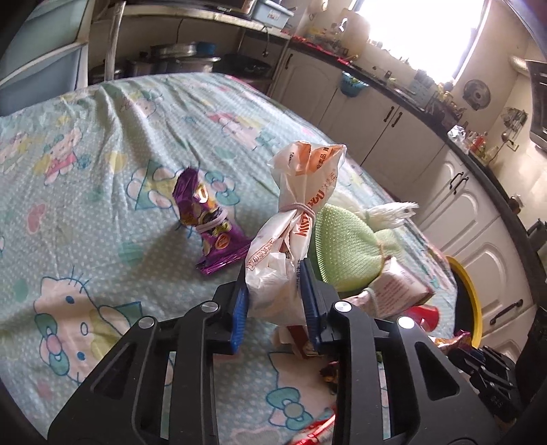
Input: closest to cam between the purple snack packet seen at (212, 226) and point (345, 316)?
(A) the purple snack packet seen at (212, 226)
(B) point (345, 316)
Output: (B) point (345, 316)
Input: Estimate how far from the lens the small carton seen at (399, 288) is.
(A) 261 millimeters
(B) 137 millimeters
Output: (B) 137 millimeters
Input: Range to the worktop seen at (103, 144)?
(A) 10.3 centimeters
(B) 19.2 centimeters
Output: (B) 19.2 centimeters
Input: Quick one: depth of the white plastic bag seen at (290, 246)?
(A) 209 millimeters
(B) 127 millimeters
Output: (B) 127 millimeters
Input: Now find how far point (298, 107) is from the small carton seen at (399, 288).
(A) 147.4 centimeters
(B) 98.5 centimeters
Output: (A) 147.4 centimeters
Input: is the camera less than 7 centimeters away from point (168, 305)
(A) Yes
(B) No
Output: (B) No
